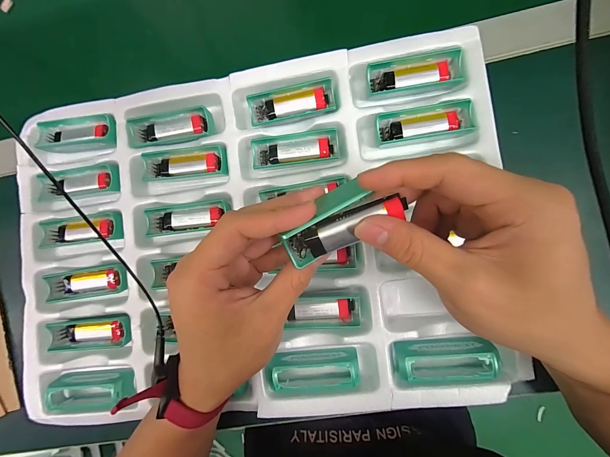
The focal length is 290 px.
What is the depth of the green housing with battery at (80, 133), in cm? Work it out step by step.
Edges: (36, 140), (116, 131)
Real size ≈ 8.1 cm
Size in the image = sqrt((116 - 36)^2 + (140 - 131)^2) = 81 px
Depth = focal length * real size / size in the image = 290 * 8.1 / 81 = 29.0 cm
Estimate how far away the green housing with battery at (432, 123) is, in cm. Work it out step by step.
Edges: (376, 130), (473, 115)
Real size ≈ 8.8 cm
Size in the image = sqrt((473 - 376)^2 + (130 - 115)^2) = 98 px
Depth = focal length * real size / size in the image = 290 * 8.8 / 98 = 26.0 cm
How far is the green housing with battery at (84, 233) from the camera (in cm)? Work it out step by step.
Edges: (43, 233), (122, 224)
Real size ≈ 8.0 cm
Size in the image = sqrt((122 - 43)^2 + (233 - 224)^2) = 80 px
Depth = focal length * real size / size in the image = 290 * 8.0 / 80 = 29.0 cm
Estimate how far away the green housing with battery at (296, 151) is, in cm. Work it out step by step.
Edges: (252, 156), (339, 143)
Real size ≈ 8.2 cm
Size in the image = sqrt((339 - 252)^2 + (156 - 143)^2) = 88 px
Depth = focal length * real size / size in the image = 290 * 8.2 / 88 = 27.0 cm
